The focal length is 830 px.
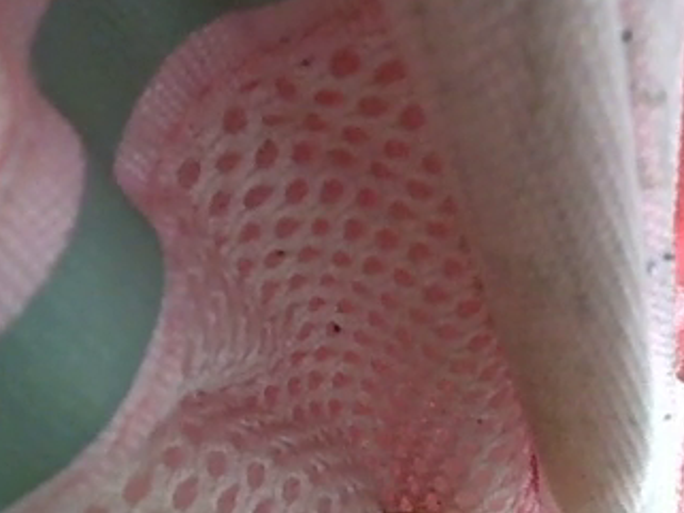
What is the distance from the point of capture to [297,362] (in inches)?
2.77

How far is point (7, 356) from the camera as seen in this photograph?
46 millimetres

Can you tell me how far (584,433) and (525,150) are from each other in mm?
29

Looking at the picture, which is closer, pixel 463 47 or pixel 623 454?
pixel 463 47

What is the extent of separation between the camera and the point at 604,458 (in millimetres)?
74

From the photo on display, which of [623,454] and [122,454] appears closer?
[122,454]

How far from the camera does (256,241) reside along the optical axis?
0.067 meters

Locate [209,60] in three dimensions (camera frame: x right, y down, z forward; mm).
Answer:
(-10, -15, 63)

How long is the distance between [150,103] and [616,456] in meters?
0.050

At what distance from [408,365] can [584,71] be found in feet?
0.106

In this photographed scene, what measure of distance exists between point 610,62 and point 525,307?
20 mm

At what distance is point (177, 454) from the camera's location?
2.18 inches

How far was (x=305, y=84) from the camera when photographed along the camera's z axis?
0.064 m

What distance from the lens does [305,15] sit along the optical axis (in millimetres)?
62

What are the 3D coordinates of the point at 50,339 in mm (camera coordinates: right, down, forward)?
(-17, 5, 48)

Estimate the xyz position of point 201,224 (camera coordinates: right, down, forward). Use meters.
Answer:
(-0.011, -0.002, 0.065)

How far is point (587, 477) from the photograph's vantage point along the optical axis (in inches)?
3.00

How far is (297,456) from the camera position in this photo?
65 millimetres

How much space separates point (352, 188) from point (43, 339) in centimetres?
2.9

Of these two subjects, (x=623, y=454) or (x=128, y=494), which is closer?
(x=128, y=494)

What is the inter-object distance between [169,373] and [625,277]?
0.114ft
